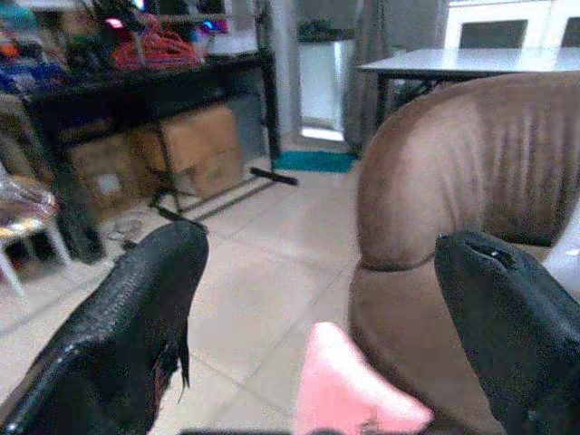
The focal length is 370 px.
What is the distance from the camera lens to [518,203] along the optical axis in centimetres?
85.4

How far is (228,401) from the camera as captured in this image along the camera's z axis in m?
0.975

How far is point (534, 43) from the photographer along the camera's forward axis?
4.723 ft

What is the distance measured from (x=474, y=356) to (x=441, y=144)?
808 mm

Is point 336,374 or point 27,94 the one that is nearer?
point 336,374

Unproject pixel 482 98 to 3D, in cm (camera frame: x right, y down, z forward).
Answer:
(44.0, -28.3, 86.8)

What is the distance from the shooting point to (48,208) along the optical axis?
135.8 cm

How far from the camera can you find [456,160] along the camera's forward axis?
2.730 feet

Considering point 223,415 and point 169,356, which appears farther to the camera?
point 223,415

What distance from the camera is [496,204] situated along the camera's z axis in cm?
86.9

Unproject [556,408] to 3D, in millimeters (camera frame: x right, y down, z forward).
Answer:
(44, 32, 62)

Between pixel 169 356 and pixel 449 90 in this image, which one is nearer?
pixel 169 356

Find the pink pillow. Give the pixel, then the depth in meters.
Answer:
(354, 389), 0.625 meters

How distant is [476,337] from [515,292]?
0.057ft

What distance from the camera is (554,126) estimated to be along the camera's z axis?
0.827m

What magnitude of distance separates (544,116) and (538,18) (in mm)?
848

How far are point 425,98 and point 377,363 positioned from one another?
0.618m

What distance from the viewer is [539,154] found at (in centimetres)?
83.2
